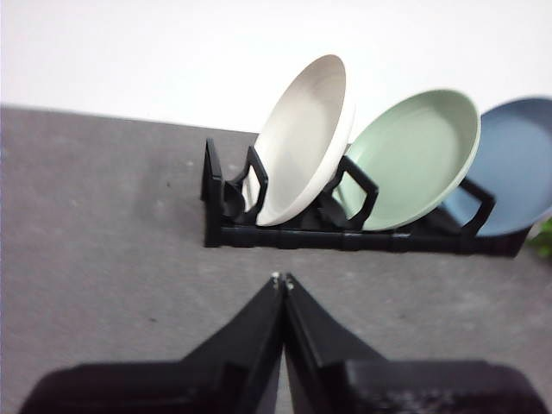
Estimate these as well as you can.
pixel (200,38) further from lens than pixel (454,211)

yes

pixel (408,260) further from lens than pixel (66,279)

yes

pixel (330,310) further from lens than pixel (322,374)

yes

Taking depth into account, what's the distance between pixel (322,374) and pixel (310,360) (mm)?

10 millimeters

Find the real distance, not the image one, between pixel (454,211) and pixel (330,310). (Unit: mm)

271 millimeters

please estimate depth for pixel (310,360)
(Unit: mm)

80 millimeters

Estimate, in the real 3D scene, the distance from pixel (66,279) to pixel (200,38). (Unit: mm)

505 millimeters

